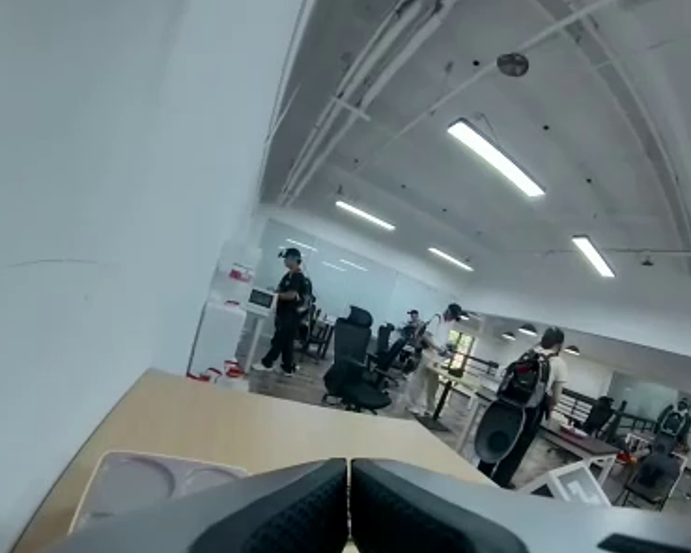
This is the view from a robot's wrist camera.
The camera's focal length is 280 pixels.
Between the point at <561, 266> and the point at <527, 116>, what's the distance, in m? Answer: 3.571
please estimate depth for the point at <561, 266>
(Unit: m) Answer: 4.812
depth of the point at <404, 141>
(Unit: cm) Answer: 372.5
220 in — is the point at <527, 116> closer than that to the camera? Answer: yes
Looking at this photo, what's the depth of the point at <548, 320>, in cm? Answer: 438.9
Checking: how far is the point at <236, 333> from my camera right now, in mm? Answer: 1838
